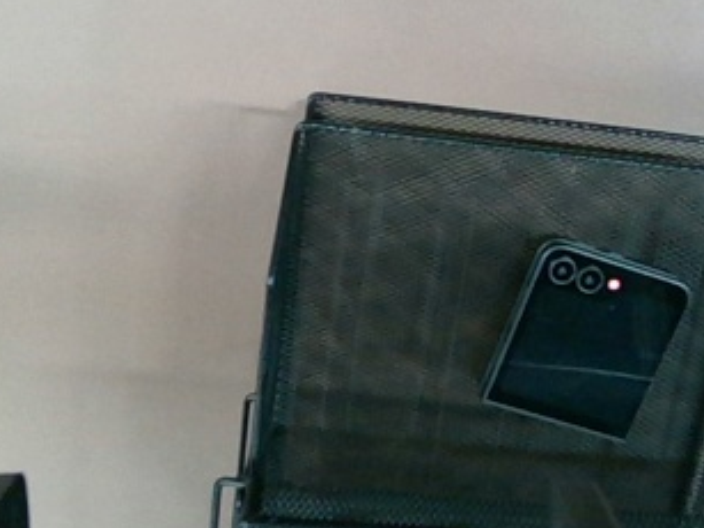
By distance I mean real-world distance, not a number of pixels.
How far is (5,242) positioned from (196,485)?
0.176m

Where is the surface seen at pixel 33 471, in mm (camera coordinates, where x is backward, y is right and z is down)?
(-522, -183, 118)

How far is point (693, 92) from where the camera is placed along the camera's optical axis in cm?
44.2

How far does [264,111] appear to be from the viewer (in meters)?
0.445

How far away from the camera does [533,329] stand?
1.346ft

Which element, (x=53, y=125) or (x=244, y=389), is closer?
(x=53, y=125)

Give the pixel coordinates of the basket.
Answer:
(377, 313)

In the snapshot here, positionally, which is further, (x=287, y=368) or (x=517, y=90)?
(x=287, y=368)

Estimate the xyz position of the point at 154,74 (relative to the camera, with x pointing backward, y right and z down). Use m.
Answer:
(-0.438, -0.099, -0.095)

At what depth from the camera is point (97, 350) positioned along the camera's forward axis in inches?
19.45

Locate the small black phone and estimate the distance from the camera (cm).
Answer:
(581, 336), 41.2 cm

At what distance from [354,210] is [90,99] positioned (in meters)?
0.145

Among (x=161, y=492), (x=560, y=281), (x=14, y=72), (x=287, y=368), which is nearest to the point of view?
(x=560, y=281)

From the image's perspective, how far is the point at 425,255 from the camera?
472 millimetres

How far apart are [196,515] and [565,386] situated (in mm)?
237

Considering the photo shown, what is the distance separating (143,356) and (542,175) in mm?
237

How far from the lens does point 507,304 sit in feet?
1.582

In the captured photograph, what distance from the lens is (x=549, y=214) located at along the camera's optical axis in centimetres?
46.3

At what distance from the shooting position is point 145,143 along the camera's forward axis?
1.480 feet
